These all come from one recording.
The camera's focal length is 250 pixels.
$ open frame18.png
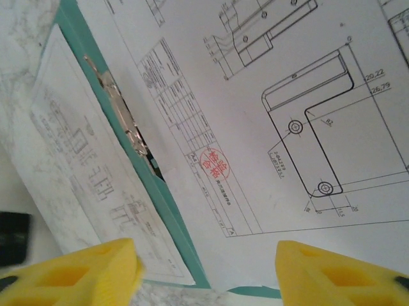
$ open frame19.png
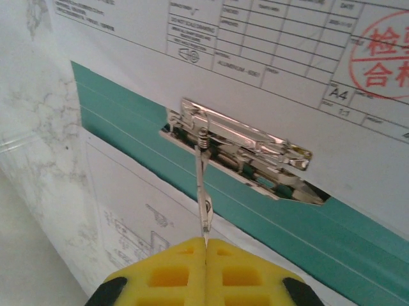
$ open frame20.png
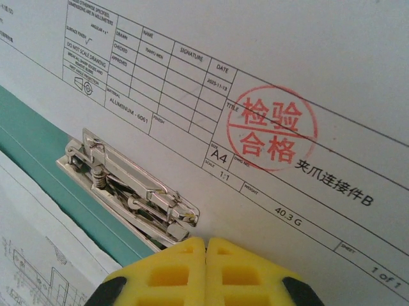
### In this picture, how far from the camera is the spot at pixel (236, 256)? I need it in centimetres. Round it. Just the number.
8

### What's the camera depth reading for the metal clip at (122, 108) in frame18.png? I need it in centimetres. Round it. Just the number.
20

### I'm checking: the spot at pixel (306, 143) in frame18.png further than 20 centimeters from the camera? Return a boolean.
false

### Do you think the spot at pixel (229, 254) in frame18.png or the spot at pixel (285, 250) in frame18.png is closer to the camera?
spot at pixel (285, 250) in frame18.png

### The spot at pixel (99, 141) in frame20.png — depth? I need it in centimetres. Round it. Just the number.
11

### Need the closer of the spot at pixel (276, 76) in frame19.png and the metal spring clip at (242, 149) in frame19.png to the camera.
spot at pixel (276, 76) in frame19.png

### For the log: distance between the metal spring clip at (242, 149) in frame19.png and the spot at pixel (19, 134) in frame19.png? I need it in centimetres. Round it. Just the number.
40

